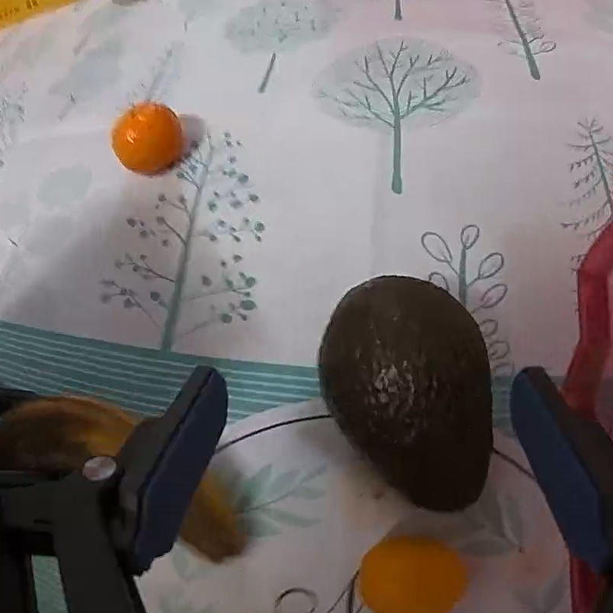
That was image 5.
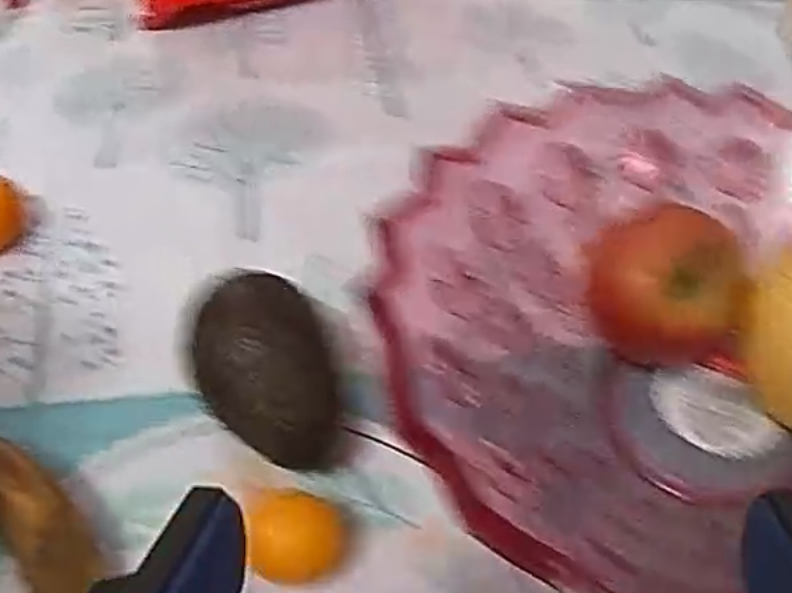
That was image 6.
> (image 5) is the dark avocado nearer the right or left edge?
right
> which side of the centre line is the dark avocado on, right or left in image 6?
left
